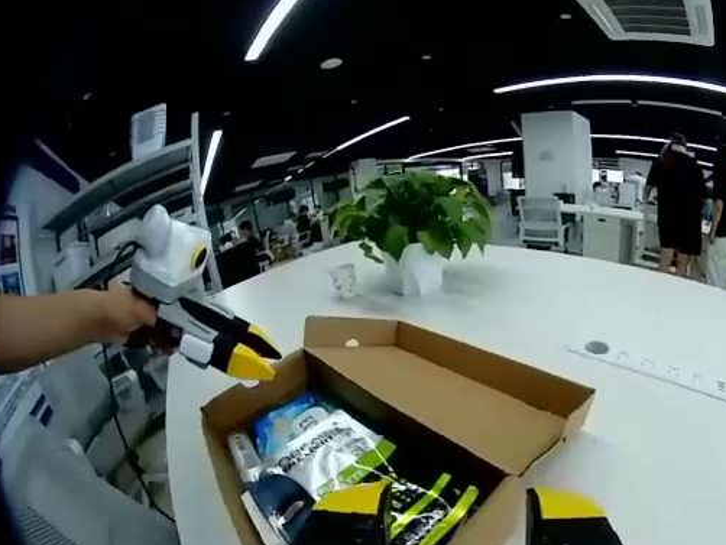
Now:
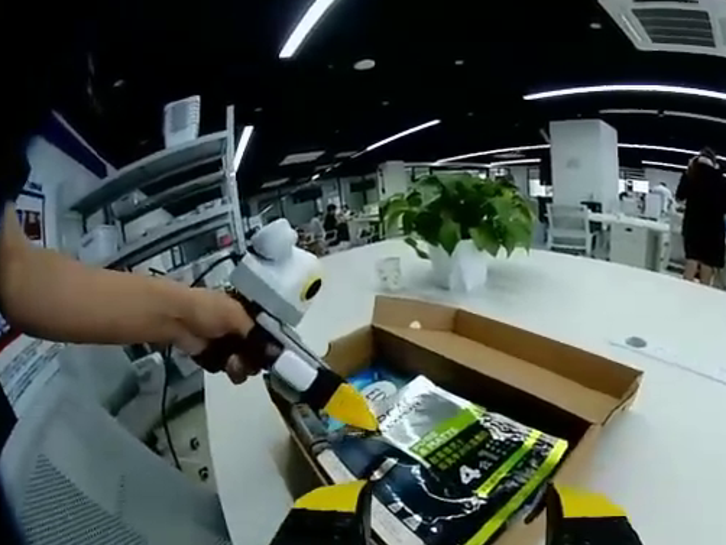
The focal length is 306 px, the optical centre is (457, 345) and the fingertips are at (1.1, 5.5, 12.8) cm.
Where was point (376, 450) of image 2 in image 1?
[288, 490]
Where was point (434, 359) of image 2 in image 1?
[356, 388]
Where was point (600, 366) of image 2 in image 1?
[550, 384]
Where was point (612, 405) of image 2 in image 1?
[559, 429]
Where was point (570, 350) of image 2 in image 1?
[517, 367]
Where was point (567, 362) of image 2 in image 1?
[514, 379]
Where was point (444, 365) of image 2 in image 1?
[365, 395]
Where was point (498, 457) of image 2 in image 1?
[401, 504]
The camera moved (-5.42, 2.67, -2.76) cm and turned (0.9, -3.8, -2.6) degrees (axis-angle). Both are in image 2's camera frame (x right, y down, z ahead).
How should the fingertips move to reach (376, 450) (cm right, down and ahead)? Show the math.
Same point in image 1: (288, 490)
Lens distortion: too large to triangulate
Depth ≈ 21.6 cm
Right of the camera ≈ -6.1 cm
Down from the camera ≈ 8.0 cm
From the fingertips = (right, down, depth) − fingertips = (-6.1, 8.0, 21.6) − (1.1, 5.5, 12.8) = (-7.2, 2.5, 8.8) cm
Would the fingertips close on that exact spot? no
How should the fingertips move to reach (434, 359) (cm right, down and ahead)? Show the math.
Same point in image 1: (356, 388)
Lens distortion: too large to triangulate
Depth ≈ 30.4 cm
Right of the camera = (x − centre x) × depth ÷ focal length = (434 − 457) × 30.4 ÷ 306 = -2.3 cm
Down from the camera = (y − centre y) × depth ÷ focal length = (359 − 345) × 30.4 ÷ 306 = 1.4 cm
From the fingertips = (right, down, depth) − fingertips = (-2.3, 1.4, 30.4) − (1.1, 5.5, 12.8) = (-3.4, -4.1, 17.6) cm
Would the fingertips close on that exact spot? no
